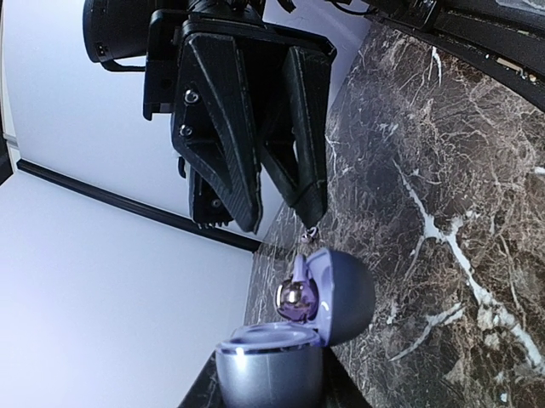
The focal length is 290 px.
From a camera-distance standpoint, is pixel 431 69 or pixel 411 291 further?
pixel 431 69

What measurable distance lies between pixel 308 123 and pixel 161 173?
30.27 inches

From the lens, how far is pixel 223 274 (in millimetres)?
838

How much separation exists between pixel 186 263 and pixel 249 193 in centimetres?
77.3

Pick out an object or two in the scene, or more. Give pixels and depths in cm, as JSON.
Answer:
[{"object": "case", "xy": [272, 357], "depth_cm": 5.7}, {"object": "tiny purple earbud", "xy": [304, 299], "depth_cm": 8.9}]

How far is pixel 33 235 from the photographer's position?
26.83 inches

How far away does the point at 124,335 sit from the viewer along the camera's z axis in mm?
605

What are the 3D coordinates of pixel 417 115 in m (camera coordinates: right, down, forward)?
(0.143, -0.085, 0.241)

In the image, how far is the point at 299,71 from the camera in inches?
4.62

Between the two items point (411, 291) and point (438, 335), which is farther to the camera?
point (411, 291)

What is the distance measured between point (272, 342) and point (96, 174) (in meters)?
0.966

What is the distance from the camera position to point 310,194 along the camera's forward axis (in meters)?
0.112

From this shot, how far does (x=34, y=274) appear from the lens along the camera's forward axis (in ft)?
1.987

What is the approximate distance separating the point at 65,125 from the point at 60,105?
68 millimetres

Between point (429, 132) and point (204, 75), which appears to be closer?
point (204, 75)

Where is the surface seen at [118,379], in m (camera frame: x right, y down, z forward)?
(-0.332, 0.395, 0.522)

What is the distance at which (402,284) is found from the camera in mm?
198

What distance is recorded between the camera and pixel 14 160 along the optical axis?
821mm
